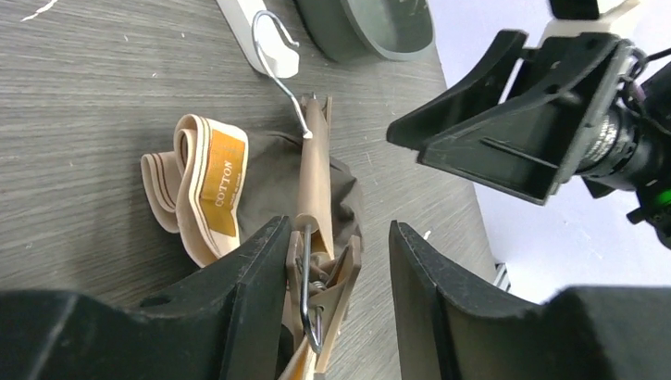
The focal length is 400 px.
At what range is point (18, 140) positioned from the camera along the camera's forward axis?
183 millimetres

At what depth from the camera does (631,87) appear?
0.841ft

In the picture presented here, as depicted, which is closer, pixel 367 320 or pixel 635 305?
pixel 635 305

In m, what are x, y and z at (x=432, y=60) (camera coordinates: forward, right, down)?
(0.718, 0.177, -0.235)

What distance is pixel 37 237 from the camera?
0.181 metres

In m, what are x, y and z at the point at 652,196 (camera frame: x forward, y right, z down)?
(0.288, 0.235, 0.005)

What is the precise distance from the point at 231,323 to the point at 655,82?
1.039 feet

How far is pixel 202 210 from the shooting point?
0.664ft

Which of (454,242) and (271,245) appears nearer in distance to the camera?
(271,245)

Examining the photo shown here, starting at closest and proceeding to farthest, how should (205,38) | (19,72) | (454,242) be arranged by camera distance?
(19,72) → (205,38) → (454,242)

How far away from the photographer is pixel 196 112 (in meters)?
0.267

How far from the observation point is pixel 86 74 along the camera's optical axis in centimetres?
21.3

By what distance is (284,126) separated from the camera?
1.111ft

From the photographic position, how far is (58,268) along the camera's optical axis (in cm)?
18.6

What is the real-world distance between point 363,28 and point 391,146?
0.578 ft

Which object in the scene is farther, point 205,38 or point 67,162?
point 205,38

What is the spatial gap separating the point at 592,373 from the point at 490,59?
0.278m

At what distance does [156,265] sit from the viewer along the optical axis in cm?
22.4

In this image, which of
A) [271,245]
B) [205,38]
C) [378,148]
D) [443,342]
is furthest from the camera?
[378,148]

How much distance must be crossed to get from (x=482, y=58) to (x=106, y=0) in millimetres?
244

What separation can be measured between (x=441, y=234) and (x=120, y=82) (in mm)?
458

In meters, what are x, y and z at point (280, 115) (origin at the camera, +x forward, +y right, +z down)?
(0.337, -0.046, -0.063)

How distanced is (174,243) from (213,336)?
18.7 cm
